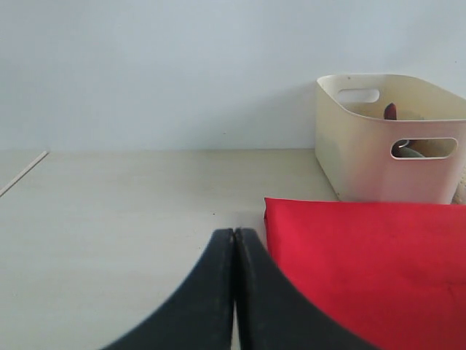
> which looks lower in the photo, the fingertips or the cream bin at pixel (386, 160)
the fingertips
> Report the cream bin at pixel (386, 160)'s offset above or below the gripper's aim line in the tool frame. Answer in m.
0.09 m down
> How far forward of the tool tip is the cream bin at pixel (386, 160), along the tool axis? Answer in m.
0.34 m
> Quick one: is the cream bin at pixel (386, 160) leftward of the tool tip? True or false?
false
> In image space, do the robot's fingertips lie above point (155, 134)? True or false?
false
